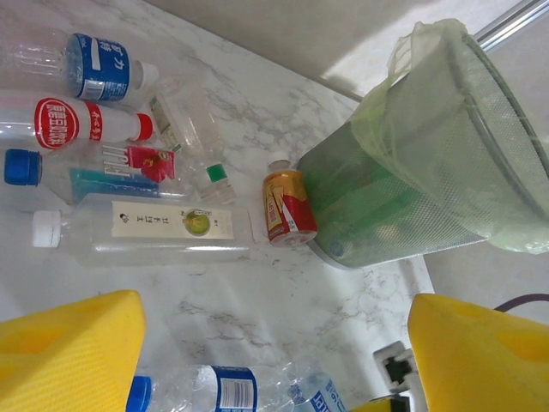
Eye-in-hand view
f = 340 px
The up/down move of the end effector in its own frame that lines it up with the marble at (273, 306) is 0.25 metres down.
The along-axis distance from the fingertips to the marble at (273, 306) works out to 0.24 metres.
